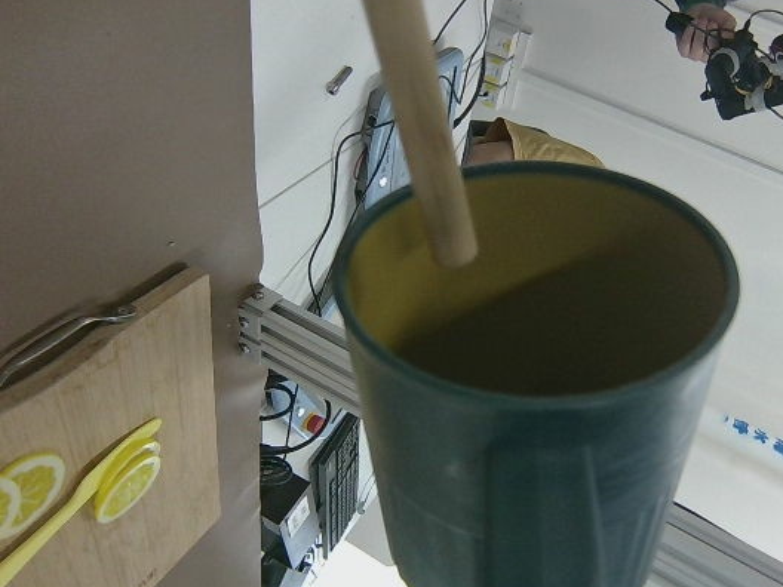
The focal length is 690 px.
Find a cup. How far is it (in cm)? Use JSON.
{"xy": [531, 378], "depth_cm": 19.0}
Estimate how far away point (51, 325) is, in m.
0.407
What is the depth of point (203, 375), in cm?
55.2
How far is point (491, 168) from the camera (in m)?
0.163
